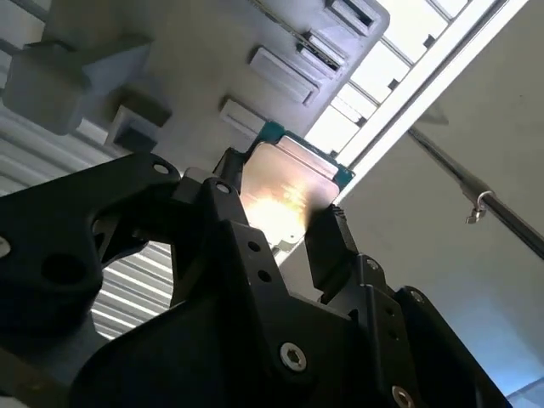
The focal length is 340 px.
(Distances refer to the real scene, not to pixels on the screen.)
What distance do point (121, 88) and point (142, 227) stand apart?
0.22 m

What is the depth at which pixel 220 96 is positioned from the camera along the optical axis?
0.28 m

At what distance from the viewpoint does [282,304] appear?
2.87 inches

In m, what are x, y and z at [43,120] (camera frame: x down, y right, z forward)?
(-0.038, -0.104, 0.152)

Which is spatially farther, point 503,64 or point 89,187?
point 503,64

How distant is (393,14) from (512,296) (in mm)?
1870

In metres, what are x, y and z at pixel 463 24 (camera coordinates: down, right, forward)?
(-0.142, 0.152, 0.263)

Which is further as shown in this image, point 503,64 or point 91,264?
point 503,64

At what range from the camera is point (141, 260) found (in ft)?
1.27

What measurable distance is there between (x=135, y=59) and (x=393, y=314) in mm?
235

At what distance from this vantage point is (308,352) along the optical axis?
65 mm

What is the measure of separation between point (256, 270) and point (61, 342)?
0.130 ft

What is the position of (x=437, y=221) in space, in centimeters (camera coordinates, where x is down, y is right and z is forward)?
(7.4, 68.6, 138.3)

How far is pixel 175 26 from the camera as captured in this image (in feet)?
0.84

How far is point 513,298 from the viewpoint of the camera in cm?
165.2

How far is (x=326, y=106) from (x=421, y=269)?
4.723ft

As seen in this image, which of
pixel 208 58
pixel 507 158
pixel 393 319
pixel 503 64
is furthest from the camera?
pixel 507 158

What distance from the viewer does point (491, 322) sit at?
175.0cm

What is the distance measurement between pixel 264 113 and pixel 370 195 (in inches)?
43.10

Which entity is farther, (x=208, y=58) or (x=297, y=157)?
(x=208, y=58)

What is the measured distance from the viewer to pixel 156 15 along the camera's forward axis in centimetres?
25.1

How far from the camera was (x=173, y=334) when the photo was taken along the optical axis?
6.5cm

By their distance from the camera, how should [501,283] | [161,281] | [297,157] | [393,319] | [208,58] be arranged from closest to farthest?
[393,319] → [297,157] → [208,58] → [161,281] → [501,283]
